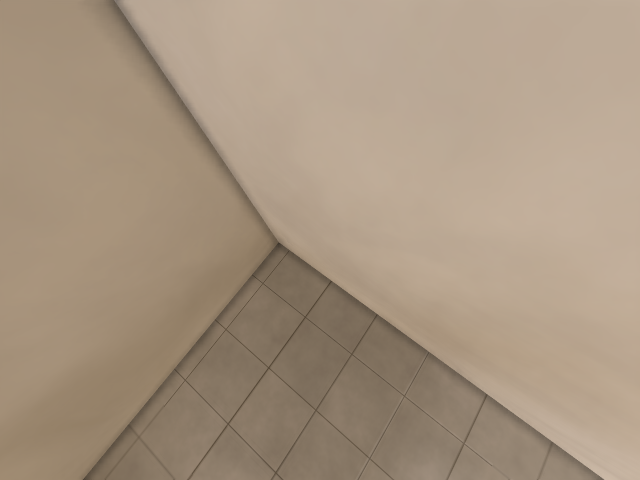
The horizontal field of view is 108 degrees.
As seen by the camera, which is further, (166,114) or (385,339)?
(385,339)

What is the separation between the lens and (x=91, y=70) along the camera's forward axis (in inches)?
11.76

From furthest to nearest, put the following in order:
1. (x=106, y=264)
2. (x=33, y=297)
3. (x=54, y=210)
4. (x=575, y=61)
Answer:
1. (x=106, y=264)
2. (x=33, y=297)
3. (x=54, y=210)
4. (x=575, y=61)

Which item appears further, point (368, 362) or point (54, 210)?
point (368, 362)

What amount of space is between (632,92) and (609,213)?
0.233ft

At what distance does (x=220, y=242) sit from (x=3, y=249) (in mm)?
441

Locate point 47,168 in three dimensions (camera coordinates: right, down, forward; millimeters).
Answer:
(-367, -96, 317)

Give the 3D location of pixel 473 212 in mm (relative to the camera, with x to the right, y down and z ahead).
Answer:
(127, -23, 195)

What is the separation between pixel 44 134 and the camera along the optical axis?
297 mm

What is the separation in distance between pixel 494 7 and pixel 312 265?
100.9 centimetres

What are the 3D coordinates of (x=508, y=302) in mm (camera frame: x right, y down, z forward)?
(220, 73, 275)

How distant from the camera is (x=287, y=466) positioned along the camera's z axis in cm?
87.8

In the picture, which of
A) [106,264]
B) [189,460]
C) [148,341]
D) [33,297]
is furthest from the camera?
[189,460]

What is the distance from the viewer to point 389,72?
0.145 meters

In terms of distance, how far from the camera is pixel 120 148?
0.374 meters

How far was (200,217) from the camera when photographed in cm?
61.1

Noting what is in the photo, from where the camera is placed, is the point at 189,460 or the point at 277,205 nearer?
the point at 277,205

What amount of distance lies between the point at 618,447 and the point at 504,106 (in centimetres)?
74.0

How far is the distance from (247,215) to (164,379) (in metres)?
0.801

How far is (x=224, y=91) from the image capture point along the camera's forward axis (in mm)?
292

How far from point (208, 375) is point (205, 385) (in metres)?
0.037

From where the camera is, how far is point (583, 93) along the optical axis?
3.97 inches

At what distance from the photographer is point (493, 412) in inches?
35.52
